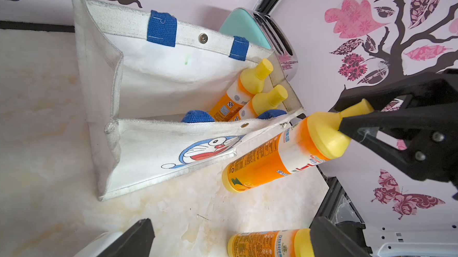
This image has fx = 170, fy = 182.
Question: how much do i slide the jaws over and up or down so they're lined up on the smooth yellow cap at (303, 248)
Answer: Right: 102 millimeters / down: 156 millimeters

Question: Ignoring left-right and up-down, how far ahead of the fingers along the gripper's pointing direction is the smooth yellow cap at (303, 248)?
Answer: Roughly 84 millimeters

